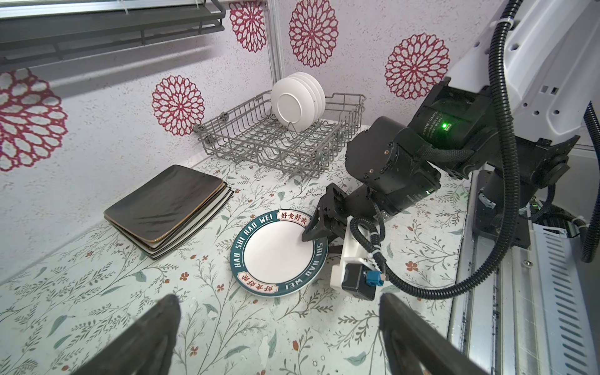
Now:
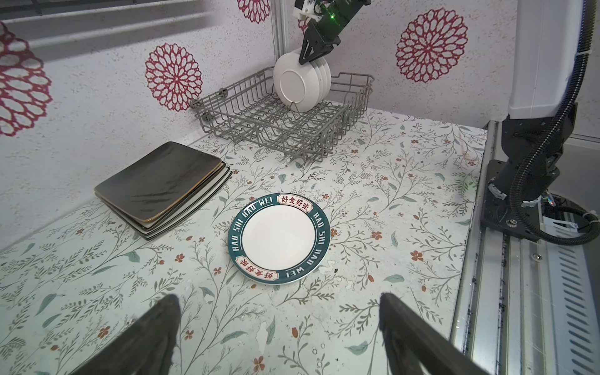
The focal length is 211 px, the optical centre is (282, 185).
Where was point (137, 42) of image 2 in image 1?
[145, 76]
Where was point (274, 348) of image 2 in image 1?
[276, 362]
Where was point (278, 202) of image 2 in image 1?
[278, 219]
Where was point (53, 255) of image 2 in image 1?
[64, 278]
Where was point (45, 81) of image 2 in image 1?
[62, 116]
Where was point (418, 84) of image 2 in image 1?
[408, 101]
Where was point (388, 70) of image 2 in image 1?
[379, 89]
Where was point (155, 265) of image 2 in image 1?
[161, 284]
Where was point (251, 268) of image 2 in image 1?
[252, 283]
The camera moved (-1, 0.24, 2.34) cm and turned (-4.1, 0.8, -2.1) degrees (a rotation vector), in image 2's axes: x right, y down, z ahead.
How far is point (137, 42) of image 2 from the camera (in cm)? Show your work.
Same point in image 1: (145, 76)
Lens distortion: small, but non-square pixels can throw off triangulation
Depth by eye ~ 52.9 cm
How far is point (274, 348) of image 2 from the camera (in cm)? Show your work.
Same point in image 1: (276, 362)
Lens distortion: small, but non-square pixels can throw off triangulation
Depth by eye ~ 26.7 cm
